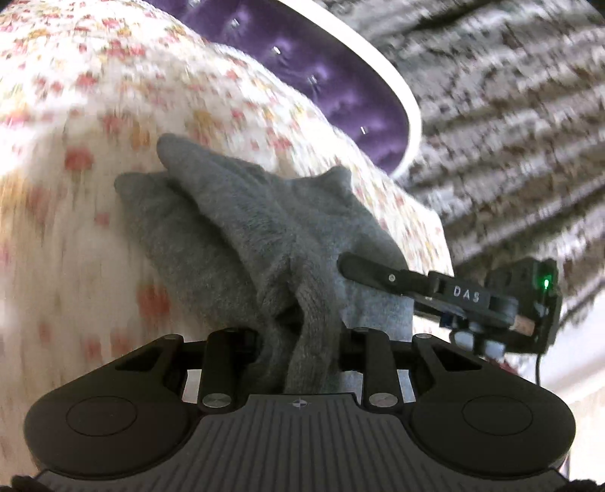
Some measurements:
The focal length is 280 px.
Query: Would you say the surface at <171, 236> sits under 7 cm away from the camera?
Result: no
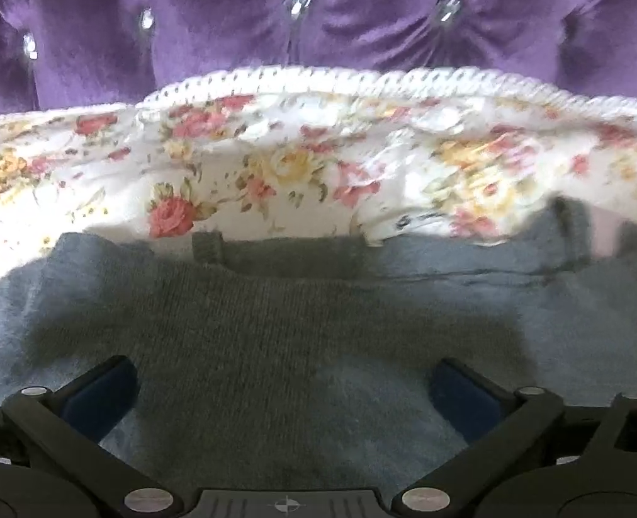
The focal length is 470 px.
Query: Would you say the surface at <26, 343> sits under 9 cm away from the camera?
Result: no
